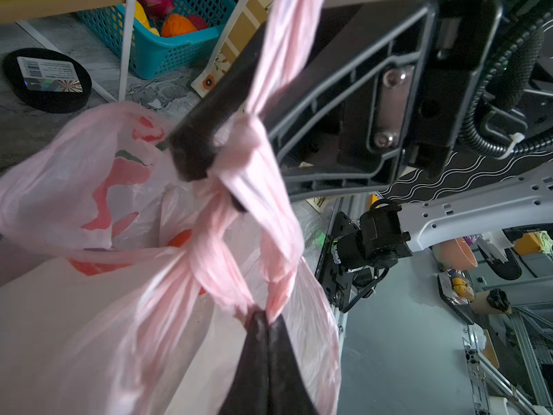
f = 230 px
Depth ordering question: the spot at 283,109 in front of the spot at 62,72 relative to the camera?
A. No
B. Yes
B. Yes
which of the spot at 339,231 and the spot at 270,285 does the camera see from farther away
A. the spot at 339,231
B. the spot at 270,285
A. the spot at 339,231
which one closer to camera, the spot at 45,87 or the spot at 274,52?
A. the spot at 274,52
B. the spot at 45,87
A. the spot at 274,52
